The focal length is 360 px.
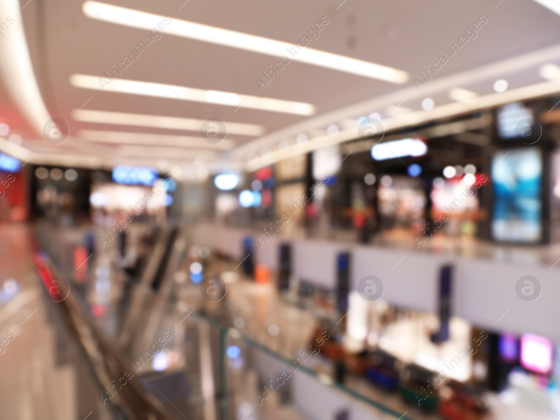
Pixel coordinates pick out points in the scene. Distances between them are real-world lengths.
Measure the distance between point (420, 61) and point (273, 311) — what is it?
37.8 ft

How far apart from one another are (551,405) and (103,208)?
26206 mm

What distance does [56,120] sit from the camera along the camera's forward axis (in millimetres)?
11195

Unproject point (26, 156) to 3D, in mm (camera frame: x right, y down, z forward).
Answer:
(-13862, -2937, 20450)

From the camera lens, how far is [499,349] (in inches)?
379

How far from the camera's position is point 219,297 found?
1495cm

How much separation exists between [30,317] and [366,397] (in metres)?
4.26

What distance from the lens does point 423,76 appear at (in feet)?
24.2

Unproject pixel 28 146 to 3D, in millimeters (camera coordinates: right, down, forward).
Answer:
(-11618, -2950, 17245)

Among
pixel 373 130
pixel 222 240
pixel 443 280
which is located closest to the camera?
pixel 443 280

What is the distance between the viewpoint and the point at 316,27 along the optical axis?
516cm

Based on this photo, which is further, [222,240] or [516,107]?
[222,240]

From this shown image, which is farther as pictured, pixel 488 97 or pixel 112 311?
pixel 488 97

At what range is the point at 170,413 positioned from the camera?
73.9 inches

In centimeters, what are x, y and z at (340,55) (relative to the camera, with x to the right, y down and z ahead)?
(107, -269, 631)

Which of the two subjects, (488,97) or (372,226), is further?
(372,226)

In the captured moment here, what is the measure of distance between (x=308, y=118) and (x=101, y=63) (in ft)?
19.5

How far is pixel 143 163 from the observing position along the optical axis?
932 inches

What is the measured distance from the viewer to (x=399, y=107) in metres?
9.71

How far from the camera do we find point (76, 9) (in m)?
4.76

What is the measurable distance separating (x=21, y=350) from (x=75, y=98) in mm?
7470

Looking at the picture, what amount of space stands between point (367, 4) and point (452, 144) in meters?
7.47

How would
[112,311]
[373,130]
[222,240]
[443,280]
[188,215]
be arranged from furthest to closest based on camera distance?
[188,215], [222,240], [373,130], [443,280], [112,311]
